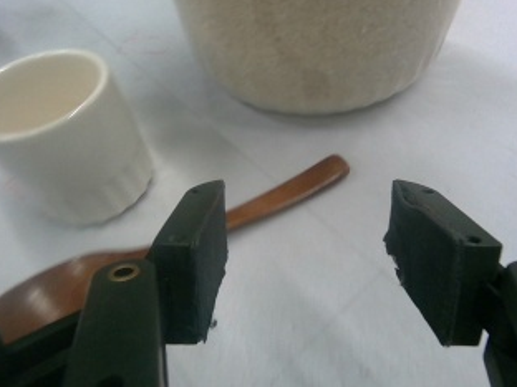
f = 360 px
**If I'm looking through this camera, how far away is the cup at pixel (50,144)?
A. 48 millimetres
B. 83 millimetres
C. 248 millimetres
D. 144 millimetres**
D

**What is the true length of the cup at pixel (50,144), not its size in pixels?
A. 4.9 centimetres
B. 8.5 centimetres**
B

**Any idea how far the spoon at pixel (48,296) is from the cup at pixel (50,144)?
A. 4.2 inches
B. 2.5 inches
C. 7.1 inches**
B

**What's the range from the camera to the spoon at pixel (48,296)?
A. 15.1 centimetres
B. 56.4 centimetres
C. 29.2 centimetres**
A

